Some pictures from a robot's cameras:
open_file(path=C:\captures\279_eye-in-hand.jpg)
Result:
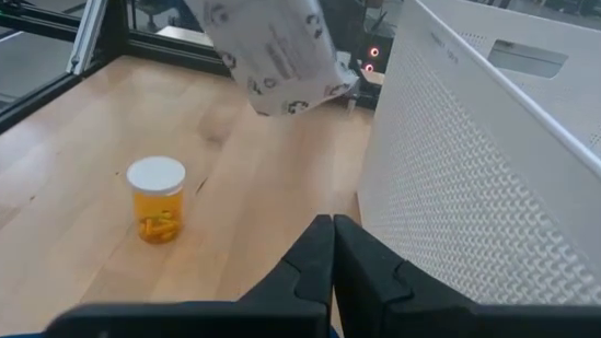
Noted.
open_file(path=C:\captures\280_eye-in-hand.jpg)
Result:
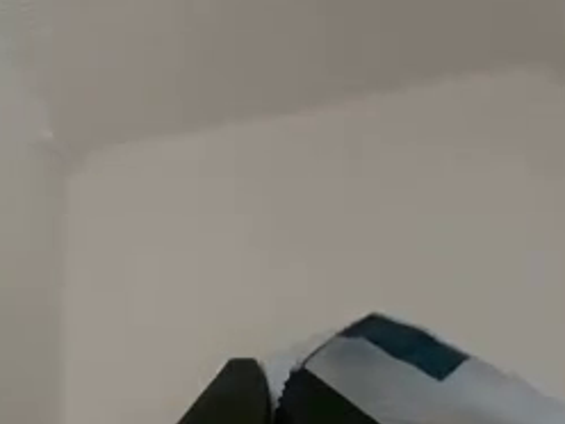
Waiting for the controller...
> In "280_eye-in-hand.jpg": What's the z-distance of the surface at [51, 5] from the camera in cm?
29.2cm
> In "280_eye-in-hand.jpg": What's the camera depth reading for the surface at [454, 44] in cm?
34.6cm
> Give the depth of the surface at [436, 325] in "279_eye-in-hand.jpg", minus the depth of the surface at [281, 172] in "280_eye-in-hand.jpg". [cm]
-32.5cm
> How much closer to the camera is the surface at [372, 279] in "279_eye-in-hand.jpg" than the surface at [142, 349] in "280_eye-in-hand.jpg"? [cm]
27.5cm
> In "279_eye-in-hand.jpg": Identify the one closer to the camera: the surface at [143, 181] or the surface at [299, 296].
The surface at [299, 296]
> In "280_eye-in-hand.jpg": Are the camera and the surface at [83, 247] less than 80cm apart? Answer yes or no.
Yes
